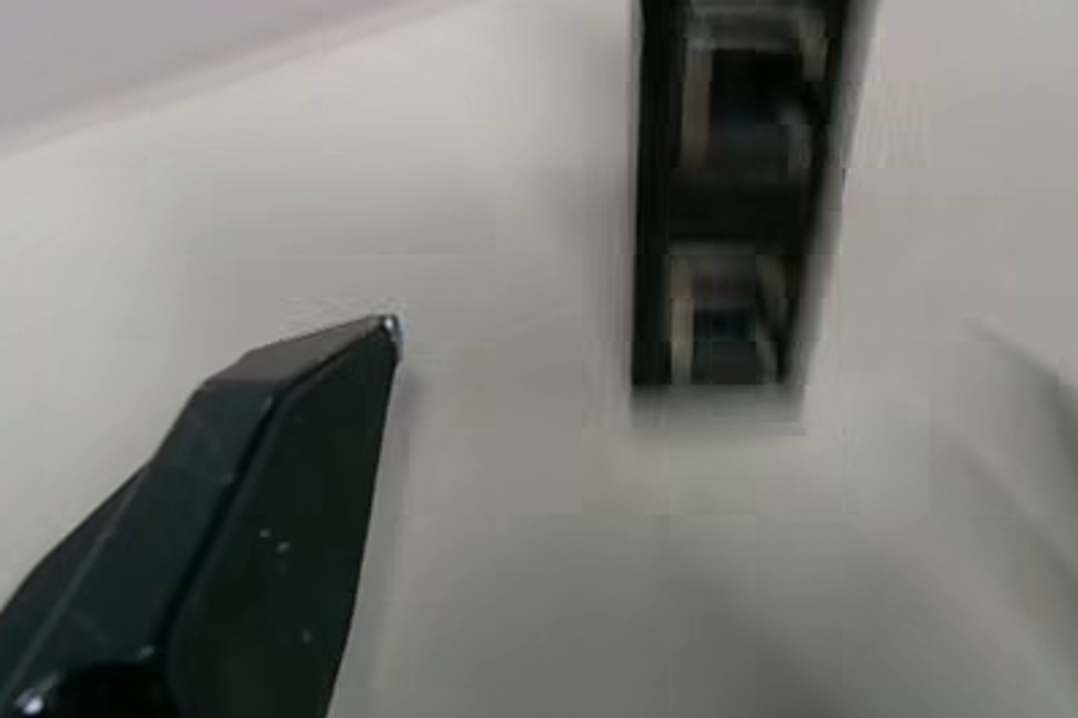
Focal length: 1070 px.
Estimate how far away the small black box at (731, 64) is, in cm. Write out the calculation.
Actual size ≈ 1.8 cm
Endpoints: (637, 64), (849, 66)
Apparent size = √((849 − 637)² + (66 − 64)²) = 212 px
Distance from the camera = focal length × actual size ÷ apparent size = 1070 × 1.8 ÷ 212 = 9.1 cm
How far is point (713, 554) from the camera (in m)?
0.102
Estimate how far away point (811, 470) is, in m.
0.109
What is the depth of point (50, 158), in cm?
14.9
